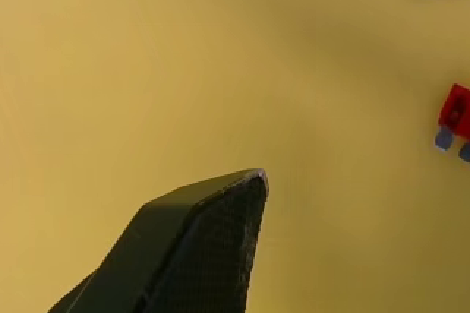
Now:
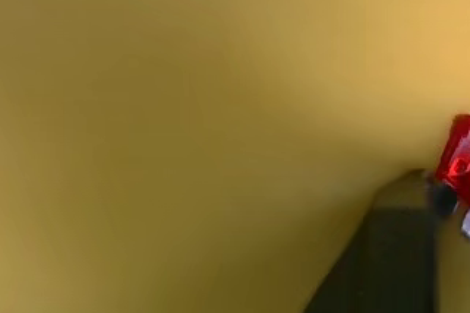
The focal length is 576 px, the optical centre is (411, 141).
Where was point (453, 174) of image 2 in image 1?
[449, 122]
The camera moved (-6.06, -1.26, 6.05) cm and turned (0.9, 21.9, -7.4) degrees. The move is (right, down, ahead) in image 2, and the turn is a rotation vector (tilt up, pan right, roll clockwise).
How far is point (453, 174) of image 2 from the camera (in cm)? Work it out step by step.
In image 1: (449, 122)
Lens distortion: small
Without the rotation = (449, 122) rotated by (-0.9, -21.9, 7.4) degrees = (225, 121)
Shift in x = 225 − 453 = -228 px
Pixels from centre = 225 − 411 = -186 px
Depth = (focal length × move right − pixels from centre × move ahead) / shift = (576 × (-6.06) − (-186) × 6.05) / (-228) = (-3490.56 − (-1125.3)) / (-228) = -2365.26 / (-228) = 10.4 cm
